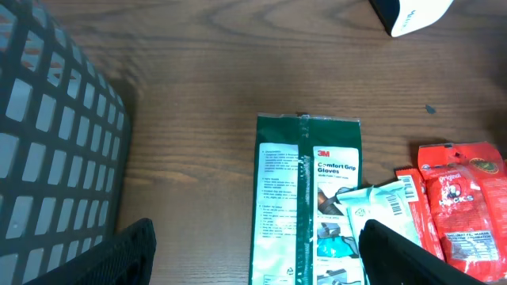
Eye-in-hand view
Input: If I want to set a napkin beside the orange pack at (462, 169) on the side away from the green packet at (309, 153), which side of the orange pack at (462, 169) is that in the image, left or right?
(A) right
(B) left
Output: (A)
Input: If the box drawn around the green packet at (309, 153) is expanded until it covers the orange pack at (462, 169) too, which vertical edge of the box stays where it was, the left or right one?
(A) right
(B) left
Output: (B)
